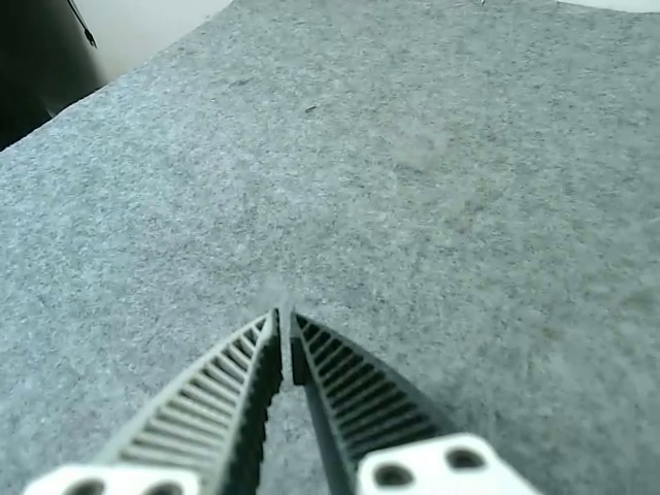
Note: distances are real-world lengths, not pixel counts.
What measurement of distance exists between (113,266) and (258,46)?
0.621 feet

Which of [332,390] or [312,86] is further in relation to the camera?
[312,86]

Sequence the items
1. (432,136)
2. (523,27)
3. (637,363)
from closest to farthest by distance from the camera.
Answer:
(637,363) → (432,136) → (523,27)

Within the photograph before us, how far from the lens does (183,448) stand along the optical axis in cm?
8.4

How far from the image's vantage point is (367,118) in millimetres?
270

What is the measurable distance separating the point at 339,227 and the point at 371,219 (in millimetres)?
16

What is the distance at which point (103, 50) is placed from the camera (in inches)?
44.78

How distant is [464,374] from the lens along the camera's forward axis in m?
0.178

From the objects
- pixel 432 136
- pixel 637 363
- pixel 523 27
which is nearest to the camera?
pixel 637 363

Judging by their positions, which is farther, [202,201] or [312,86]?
[312,86]

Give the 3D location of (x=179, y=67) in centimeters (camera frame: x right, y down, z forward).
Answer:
(-10.4, -12.8, 32.4)

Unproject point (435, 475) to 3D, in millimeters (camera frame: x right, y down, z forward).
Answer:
(16, 34, 71)

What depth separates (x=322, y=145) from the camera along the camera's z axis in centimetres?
26.1

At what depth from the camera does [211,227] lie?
0.234 meters

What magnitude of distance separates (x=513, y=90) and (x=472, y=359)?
0.170m

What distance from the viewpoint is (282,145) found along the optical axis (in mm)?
265

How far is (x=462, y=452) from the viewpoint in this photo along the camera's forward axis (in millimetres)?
76

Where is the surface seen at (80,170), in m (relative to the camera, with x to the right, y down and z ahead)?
(-0.145, -0.047, 0.271)

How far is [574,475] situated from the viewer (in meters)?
0.156

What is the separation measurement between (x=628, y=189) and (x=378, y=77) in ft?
0.503

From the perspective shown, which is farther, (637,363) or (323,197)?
(323,197)

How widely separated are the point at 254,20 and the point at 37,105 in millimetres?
1157

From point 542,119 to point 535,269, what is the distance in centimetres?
10.0
